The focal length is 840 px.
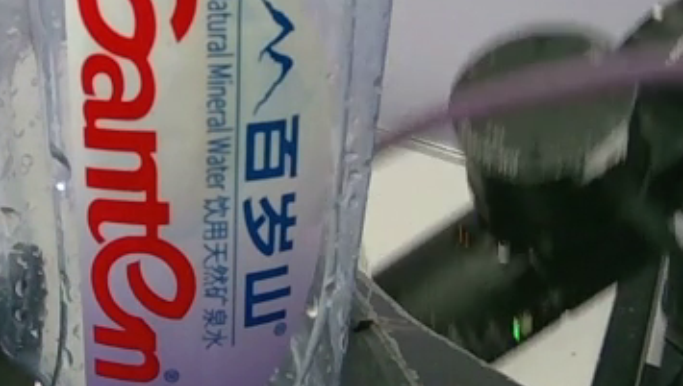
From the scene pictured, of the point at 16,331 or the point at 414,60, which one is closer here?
the point at 16,331

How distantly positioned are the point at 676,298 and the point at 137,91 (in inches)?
22.82

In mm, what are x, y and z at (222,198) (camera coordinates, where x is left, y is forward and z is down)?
(12, 84, 1)

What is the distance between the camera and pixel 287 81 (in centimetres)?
8.2

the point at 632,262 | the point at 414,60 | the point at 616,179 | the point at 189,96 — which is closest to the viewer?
the point at 189,96

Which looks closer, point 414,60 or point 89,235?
point 89,235

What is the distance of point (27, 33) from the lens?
79 mm

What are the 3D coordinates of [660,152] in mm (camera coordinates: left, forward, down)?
(-103, 294, -14)

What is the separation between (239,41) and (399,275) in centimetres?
26.2

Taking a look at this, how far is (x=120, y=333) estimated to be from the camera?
0.09 m

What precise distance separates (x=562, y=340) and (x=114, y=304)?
26.72 inches

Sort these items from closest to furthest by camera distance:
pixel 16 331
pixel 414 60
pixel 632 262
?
pixel 16 331 < pixel 632 262 < pixel 414 60

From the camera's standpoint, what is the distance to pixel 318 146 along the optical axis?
0.09 meters

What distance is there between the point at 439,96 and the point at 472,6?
0.12m

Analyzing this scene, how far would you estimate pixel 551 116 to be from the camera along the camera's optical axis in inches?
10.41

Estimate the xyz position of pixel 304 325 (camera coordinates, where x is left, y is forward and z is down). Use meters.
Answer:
(0.005, 0.098, 0.015)

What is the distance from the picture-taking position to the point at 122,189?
3.23 inches

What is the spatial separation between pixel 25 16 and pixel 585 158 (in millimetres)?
207

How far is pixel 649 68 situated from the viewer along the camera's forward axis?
26.7cm

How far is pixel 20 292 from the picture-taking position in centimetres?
9.5

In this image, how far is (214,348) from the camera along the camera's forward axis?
0.297 ft

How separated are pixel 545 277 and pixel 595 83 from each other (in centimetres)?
8.4

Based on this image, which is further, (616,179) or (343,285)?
(616,179)
